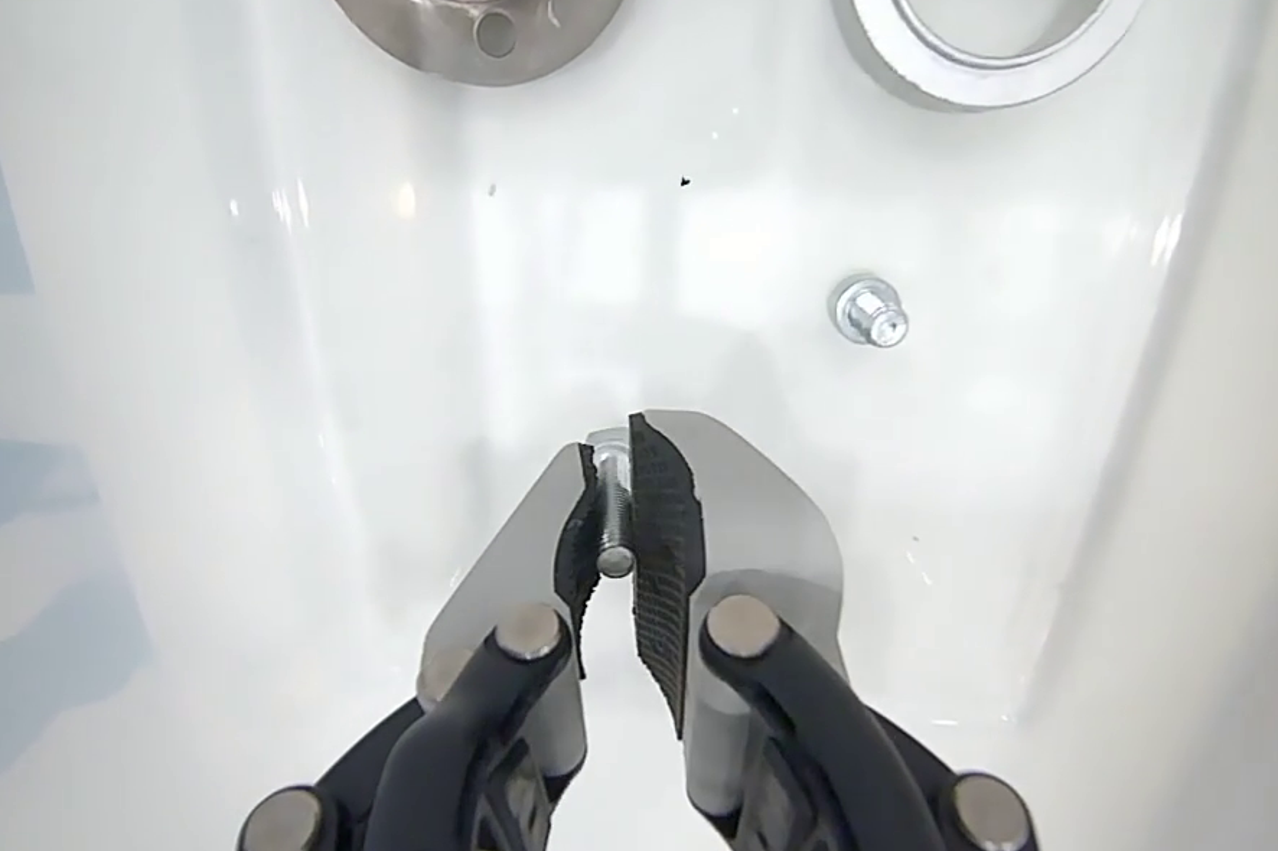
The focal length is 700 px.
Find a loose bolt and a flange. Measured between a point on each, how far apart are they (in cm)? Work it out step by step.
Loose bolt: at (870, 318), depth ~ 13.8 cm
Flange: at (507, 12), depth ~ 11.4 cm
Gap across the image ~ 8.1 cm
Depth gap = 13.8 - 11.4 = 2.4 cm
Distance = sqrt(gap across the image**2 + depth gap**2) = sqrt(8.1**2 + 2.4**2) = 8.4 cm
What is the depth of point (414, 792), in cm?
6.9
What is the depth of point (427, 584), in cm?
17.5
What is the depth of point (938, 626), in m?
0.172
